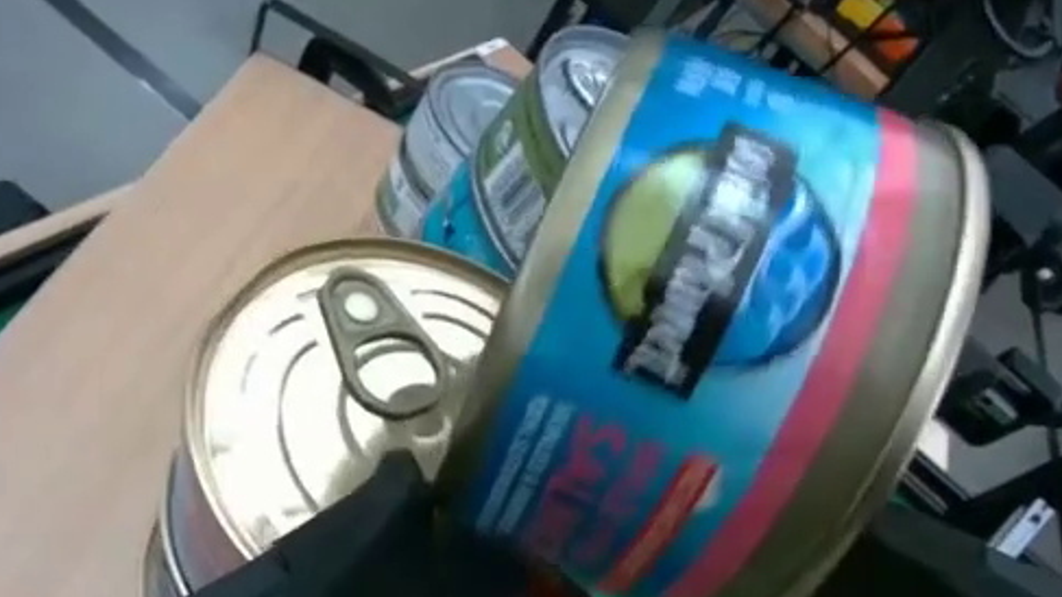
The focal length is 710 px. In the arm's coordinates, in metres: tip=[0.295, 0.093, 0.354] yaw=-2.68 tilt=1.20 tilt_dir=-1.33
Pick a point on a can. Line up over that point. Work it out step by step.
Can: pixel (731, 330)
Spot straight below the gripper: (597, 493)
Offset right in the image ≈ -0.008 m, ignoring height (the point only appears right of the landing spot because of the viewpoint)
Offset up in the image ≈ -0.006 m, ignoring height (the point only appears above the landing spot because of the viewpoint)
Image right, in the arm's axes = (cos(yaw), sin(yaw)) = (cos(-2.68), sin(-2.68)) = (-0.895, -0.445)
Image up, in the arm's axes = (-sin(yaw), cos(yaw)) = (0.445, -0.895)
Move = offset right · image right + offset up · image up = -0.008 · (-0.895, -0.445) + (-0.006) · (0.445, -0.895) = (0.004, 0.009) m
New position = tip + move = (0.295, 0.093) + (0.004, 0.009) = (0.299, 0.102) m
Length of the move = √(0.004² + 0.009²) = 0.010 m
Lined up to begin with (within 0.02 m)? 0.010 < 0.02, so yes
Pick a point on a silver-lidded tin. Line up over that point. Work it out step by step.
Silver-lidded tin: pixel (469, 90)
Spot straight below the gripper: (597, 493)
Offset right in the image ≈ -0.013 m
Offset up in the image ≈ 0.258 m
Image right, in the arm's axes = (cos(yaw), sin(yaw)) = (cos(-2.68), sin(-2.68)) = (-0.895, -0.445)
Image up, in the arm's axes = (-sin(yaw), cos(yaw)) = (0.445, -0.895)
Move = offset right · image right + offset up · image up = -0.013 · (-0.895, -0.445) + 0.258 · (0.445, -0.895) = (0.126, -0.225) m
New position = tip + move = (0.295, 0.093) + (0.126, -0.225) = (0.421, -0.132) m
Length of the move = √(0.126² + (-0.225)²) = 0.258 m
Lined up to begin with (within 0.02 m)? 0.258 ≥ 0.02, so no
